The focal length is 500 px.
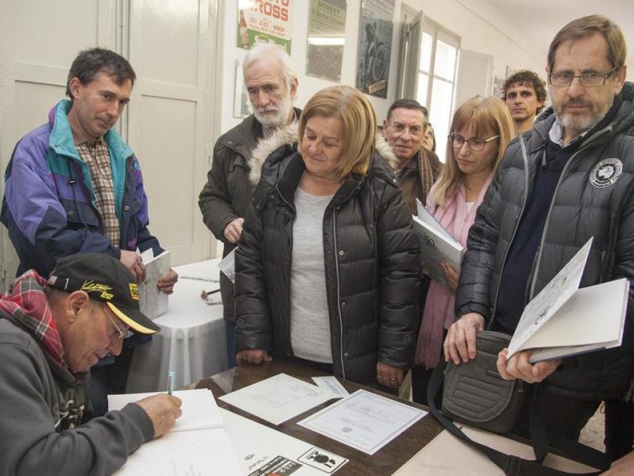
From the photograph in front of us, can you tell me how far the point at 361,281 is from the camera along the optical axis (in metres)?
1.48

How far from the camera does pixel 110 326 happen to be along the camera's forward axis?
104cm

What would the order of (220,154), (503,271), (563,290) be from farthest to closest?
(220,154), (503,271), (563,290)

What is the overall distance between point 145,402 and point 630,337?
1026mm

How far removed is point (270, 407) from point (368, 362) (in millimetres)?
419

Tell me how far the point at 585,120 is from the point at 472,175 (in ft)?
1.96

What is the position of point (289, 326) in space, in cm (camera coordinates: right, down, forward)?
(-9, 27, 154)

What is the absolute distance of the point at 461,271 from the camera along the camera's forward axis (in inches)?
57.0

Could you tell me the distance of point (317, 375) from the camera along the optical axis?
1.42 meters

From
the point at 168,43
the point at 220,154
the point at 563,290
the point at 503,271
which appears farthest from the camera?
the point at 168,43

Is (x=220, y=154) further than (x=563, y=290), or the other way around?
(x=220, y=154)

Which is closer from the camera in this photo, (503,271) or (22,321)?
(22,321)

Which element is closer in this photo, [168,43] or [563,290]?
[563,290]

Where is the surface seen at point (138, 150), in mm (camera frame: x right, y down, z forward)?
(-1030, -503, 2872)

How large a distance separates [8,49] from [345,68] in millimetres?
2983

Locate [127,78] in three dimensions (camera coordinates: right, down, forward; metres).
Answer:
(-0.72, -0.60, 1.89)

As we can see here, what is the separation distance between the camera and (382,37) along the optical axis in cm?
496

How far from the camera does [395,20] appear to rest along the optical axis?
200 inches

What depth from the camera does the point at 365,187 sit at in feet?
5.01

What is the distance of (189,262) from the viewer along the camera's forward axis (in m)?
3.33

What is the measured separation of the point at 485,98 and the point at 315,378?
111 centimetres

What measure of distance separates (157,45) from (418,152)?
5.38 ft

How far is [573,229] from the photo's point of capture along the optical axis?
1.18 metres
